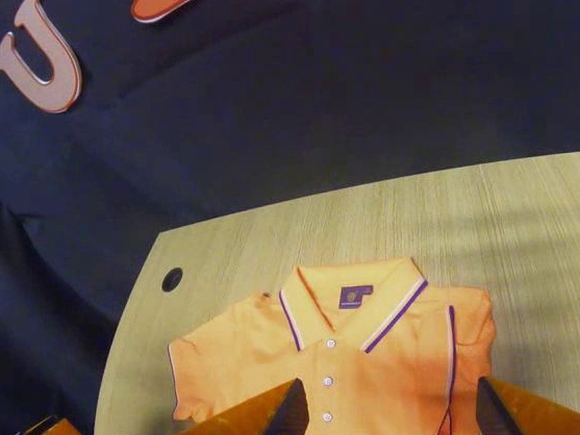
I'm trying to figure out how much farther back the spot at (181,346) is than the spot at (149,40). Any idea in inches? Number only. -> 4.6
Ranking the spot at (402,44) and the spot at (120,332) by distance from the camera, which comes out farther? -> spot at (120,332)
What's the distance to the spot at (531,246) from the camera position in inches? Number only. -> 11.1
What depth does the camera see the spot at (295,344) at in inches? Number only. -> 13.4
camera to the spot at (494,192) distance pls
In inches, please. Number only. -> 14.1
